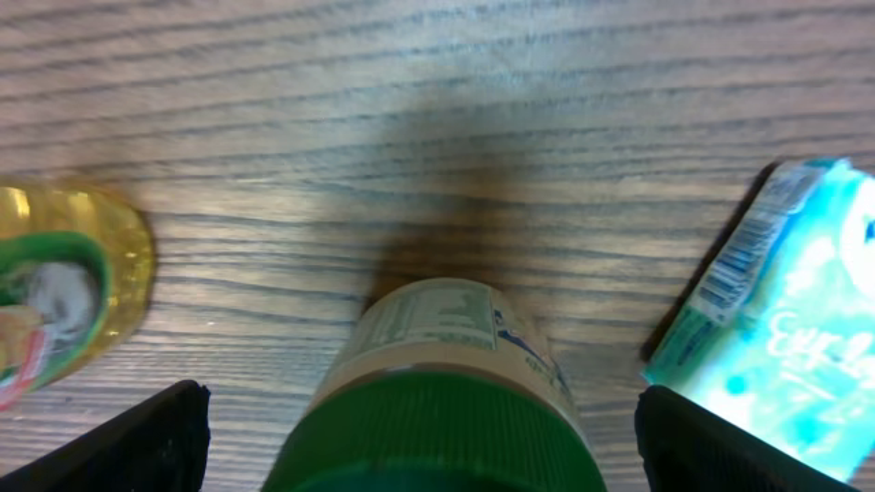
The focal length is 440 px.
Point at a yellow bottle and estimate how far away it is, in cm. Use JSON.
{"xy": [77, 254], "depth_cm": 11.7}
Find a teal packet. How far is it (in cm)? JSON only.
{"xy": [763, 354], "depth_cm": 11.1}
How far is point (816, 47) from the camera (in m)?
0.120
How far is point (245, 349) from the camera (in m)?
0.151
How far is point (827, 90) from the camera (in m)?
0.122
